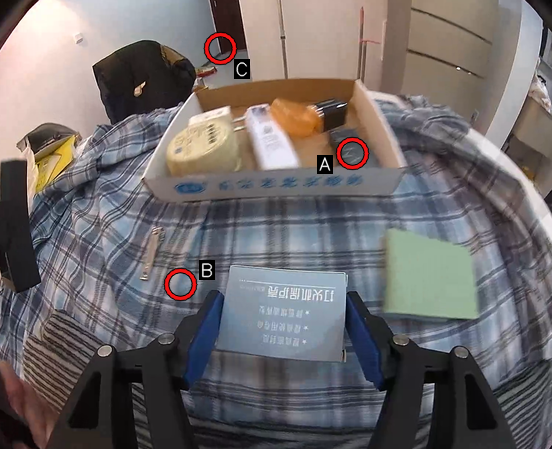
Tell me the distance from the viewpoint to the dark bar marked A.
about 20.6cm
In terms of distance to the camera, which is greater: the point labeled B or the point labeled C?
the point labeled C
